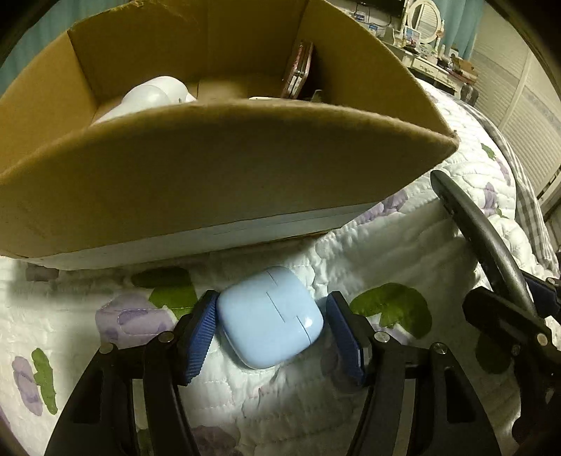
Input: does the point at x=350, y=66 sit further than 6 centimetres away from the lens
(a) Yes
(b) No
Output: a
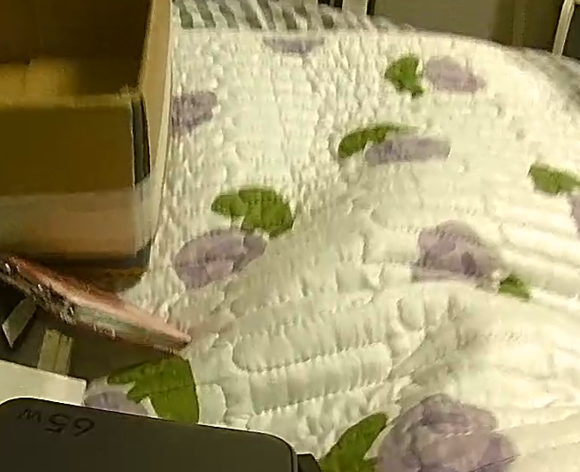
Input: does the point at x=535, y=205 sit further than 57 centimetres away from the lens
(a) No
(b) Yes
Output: a
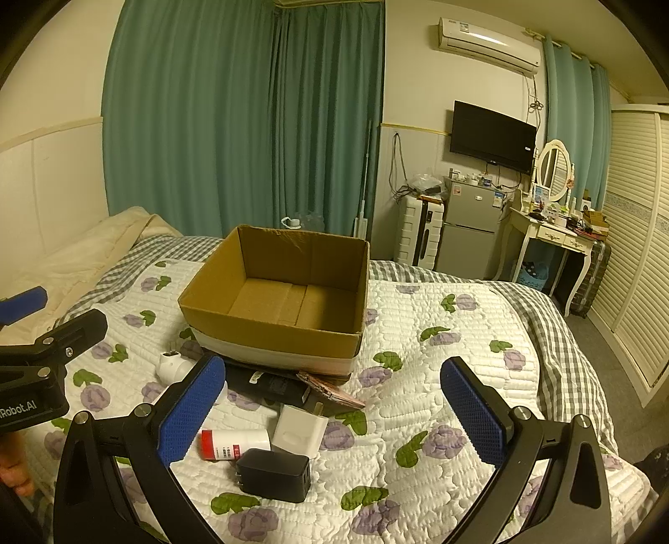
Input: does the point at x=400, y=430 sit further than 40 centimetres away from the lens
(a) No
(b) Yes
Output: a
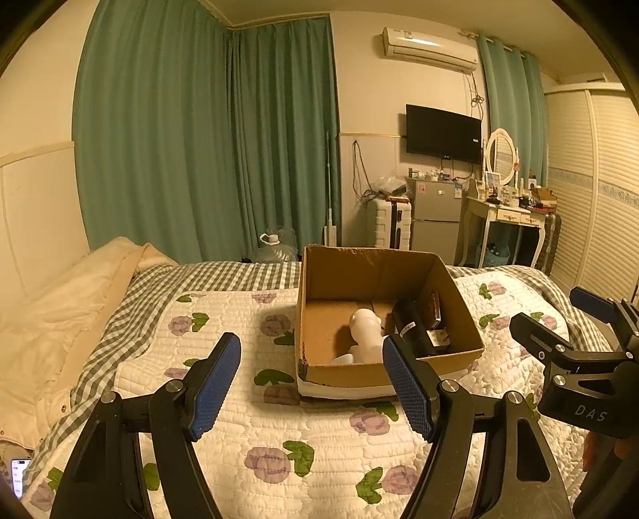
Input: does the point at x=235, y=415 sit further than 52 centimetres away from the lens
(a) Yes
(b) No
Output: b
